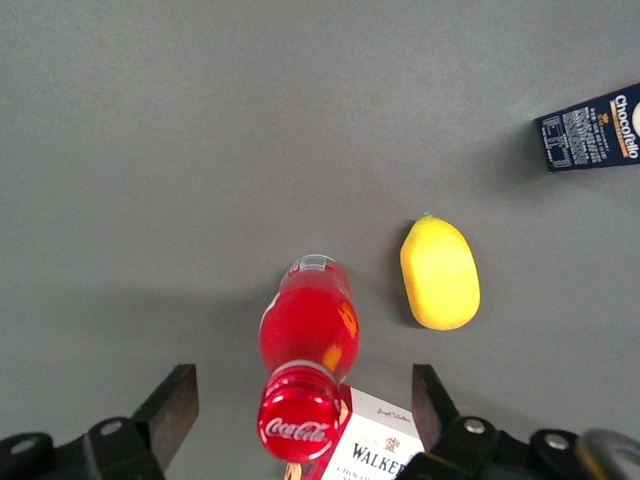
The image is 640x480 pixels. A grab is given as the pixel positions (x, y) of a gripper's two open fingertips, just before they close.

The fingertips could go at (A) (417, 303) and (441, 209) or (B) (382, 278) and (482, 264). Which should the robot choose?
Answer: B

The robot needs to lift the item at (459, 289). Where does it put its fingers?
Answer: [[387, 280], [475, 260]]

